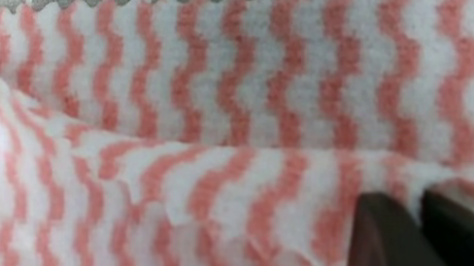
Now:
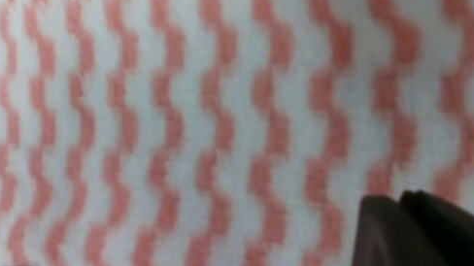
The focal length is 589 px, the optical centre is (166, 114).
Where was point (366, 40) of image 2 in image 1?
[357, 110]
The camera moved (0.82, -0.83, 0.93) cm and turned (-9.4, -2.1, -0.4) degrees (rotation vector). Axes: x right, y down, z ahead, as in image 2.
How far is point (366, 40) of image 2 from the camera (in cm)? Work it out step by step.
Same point in image 1: (357, 110)
Lens distortion: small
With the camera's turn undone = (357, 110) rotated by (9.4, 2.1, 0.4) degrees = (385, 13)
Parallax in y = 13 - 40 = -27 px
Pixels from centre = 13 - 114 = -101 px
Depth = (focal length * move down - pixels from centre * move ahead) / parallax = (589 * (-0.83) - (-101) * 0.93) / (-27) = (-488.87 - (-93.93)) / (-27) = -394.94 / (-27) = 14.6 cm
